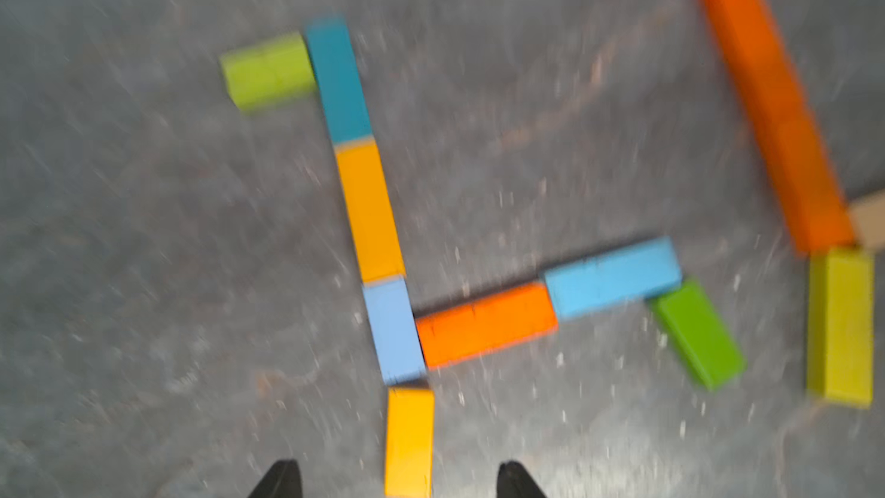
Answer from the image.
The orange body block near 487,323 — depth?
26.2 cm
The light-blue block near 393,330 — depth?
26.2 cm
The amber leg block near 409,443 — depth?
25.2 cm
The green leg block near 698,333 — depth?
25.8 cm
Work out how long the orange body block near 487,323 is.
8.9 cm
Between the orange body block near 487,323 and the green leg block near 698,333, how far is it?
13.5 cm
